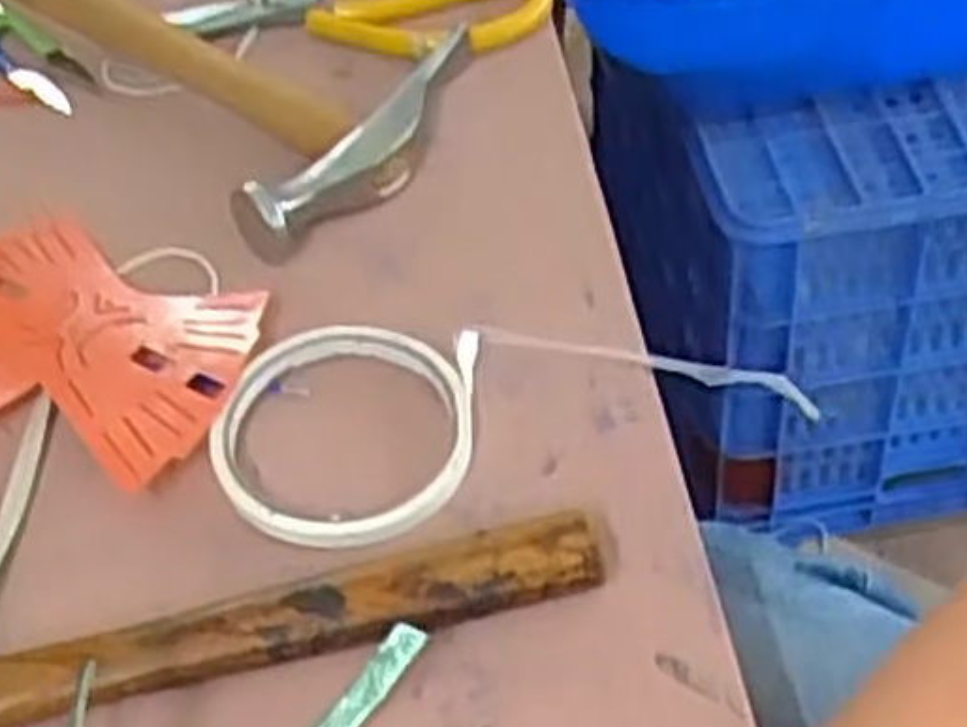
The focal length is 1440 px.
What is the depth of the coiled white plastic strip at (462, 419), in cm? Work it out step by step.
Edges: (255, 533), (793, 380)
True span ≈ 19.0 cm
Span in pixels = √((793 − 255)² + (533 − 380)²) = 559 px
Depth = focal length × true span ÷ span in pixels = 1440 × 19.0 ÷ 559 = 48.9 cm
